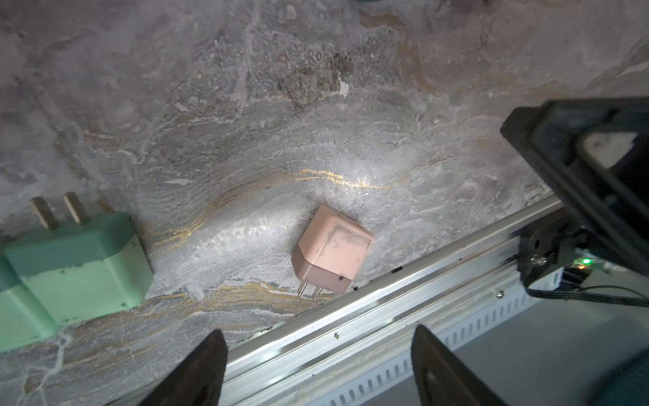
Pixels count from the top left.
The pinkish-tan cube plug is roughly 0.044 m across.
The pinkish-tan cube plug sits 0.144 m from the camera.
